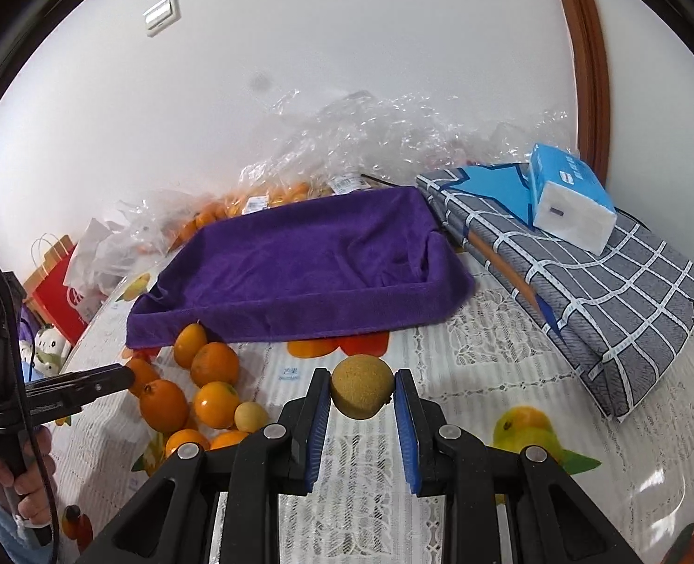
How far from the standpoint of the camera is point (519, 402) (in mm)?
144

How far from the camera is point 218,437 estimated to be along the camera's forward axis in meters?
0.145

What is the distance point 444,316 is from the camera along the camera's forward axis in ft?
0.687

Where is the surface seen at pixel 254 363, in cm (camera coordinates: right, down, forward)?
(-7.8, 6.6, 22.4)

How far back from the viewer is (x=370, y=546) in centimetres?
9.9

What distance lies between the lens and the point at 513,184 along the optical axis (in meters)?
0.310

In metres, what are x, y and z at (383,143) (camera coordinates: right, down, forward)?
(0.057, -0.229, 0.432)

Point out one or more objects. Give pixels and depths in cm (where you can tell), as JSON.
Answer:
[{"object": "blue tissue pack", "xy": [572, 197], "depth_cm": 20.0}, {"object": "red paper bag", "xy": [54, 286]}, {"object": "folded grey checked cloth", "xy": [614, 314]}, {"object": "round brownish-yellow fruit", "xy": [362, 386], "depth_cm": 10.4}]

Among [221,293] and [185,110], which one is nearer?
[221,293]

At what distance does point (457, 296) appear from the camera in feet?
0.716

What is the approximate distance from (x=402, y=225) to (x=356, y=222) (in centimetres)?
6.4

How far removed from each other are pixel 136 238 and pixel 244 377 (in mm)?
372

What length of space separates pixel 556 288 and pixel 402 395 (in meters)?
0.144

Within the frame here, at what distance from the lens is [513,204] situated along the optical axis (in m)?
0.277

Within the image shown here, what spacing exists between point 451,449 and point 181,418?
20.1cm

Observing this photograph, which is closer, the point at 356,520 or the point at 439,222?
the point at 356,520

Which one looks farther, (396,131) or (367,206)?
(396,131)

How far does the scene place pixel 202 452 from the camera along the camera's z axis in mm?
61
